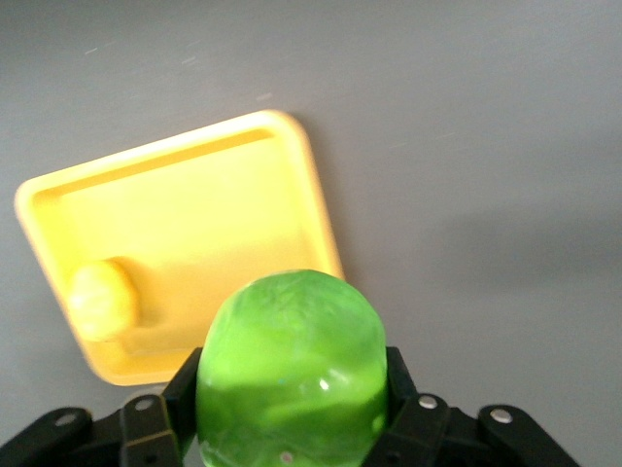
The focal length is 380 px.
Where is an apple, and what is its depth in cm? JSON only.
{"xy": [292, 375], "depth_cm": 11.0}
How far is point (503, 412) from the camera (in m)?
0.102
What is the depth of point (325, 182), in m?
0.358
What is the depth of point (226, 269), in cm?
39.9
